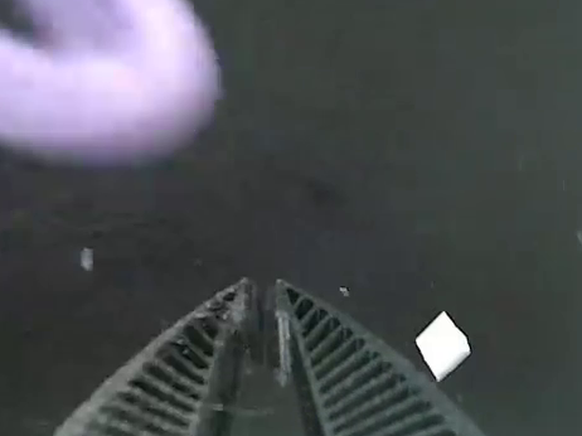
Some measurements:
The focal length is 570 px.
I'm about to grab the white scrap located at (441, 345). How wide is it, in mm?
about 25 mm
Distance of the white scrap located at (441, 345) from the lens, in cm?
about 28.5 cm
